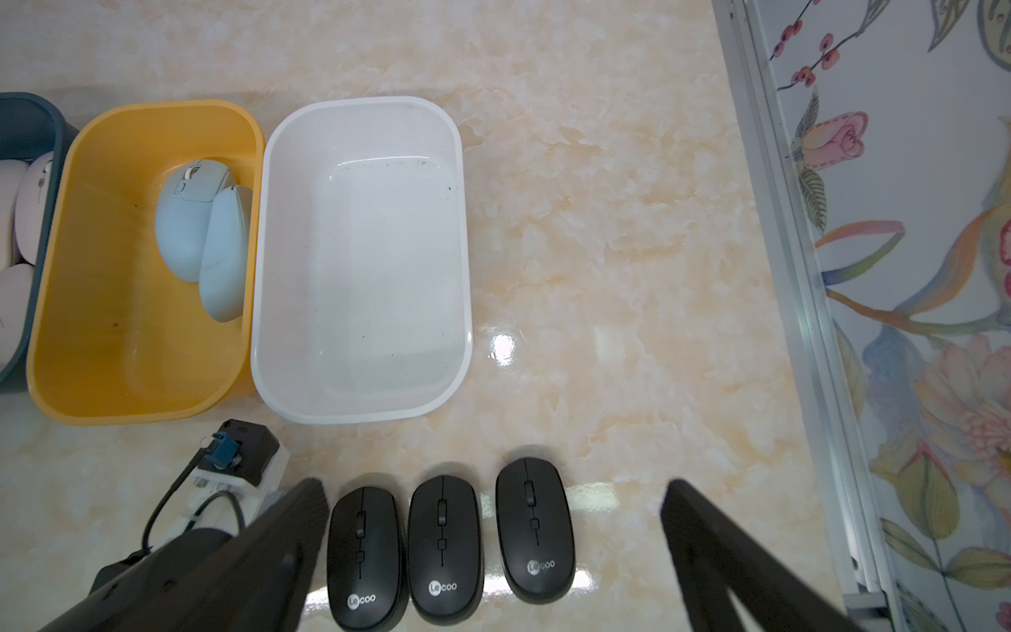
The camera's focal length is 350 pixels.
Query: Distance of the black mouse located at (531, 505) relative to the black mice located at (444, 521)? Roughly is fine. Write numbers in words.
Result: Seven centimetres
Query: Could you tell me whether the black mouse located at (531, 505) would fit into a gap 3 centimetres wide? Reply YES or NO.
Result: NO
Query: From the camera, how far is the black mice located at (444, 521)? Roughly is fine. Write numbers in words.
Result: Twenty-seven centimetres
